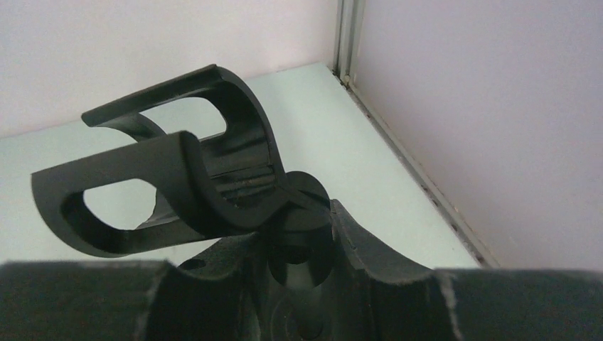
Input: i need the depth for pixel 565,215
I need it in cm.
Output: 26.1
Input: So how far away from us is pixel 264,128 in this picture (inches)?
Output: 3.8
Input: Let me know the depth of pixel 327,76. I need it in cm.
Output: 50.3
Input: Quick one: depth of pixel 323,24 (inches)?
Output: 19.0
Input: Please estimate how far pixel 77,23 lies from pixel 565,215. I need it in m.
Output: 0.543
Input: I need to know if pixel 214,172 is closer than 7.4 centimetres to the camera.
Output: No.
